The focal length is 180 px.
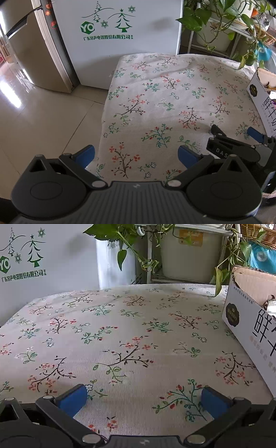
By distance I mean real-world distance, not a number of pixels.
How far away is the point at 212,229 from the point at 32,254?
16.96 inches

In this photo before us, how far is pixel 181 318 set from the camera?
273 millimetres

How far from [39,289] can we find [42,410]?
0.451m

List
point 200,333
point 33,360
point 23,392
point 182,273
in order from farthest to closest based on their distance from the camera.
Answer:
point 182,273 > point 200,333 > point 33,360 > point 23,392

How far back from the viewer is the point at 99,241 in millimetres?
330

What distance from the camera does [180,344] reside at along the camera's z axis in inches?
8.47

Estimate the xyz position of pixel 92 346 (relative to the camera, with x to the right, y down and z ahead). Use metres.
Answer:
(-0.056, 0.012, 0.211)

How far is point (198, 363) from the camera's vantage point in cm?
18.4

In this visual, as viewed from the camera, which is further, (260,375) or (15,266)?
(15,266)

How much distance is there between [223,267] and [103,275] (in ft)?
0.902

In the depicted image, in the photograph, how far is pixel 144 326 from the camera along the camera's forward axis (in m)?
0.253

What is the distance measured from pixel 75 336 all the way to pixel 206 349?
172 mm

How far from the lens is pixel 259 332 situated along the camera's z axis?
6.42 inches

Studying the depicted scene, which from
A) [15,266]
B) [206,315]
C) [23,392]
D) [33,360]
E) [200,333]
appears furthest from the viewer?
[15,266]

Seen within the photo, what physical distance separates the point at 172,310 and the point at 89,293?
186 mm

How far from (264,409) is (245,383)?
106mm

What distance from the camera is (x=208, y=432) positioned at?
0.184ft

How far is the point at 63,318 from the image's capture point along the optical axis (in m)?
0.279

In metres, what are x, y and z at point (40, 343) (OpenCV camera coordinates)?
(-0.134, 0.009, 0.219)

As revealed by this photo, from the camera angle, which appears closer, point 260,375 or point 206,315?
point 260,375

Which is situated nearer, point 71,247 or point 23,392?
point 23,392

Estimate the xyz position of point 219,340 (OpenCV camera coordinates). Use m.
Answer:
(0.109, 0.005, 0.222)

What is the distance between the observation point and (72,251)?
1.136 ft
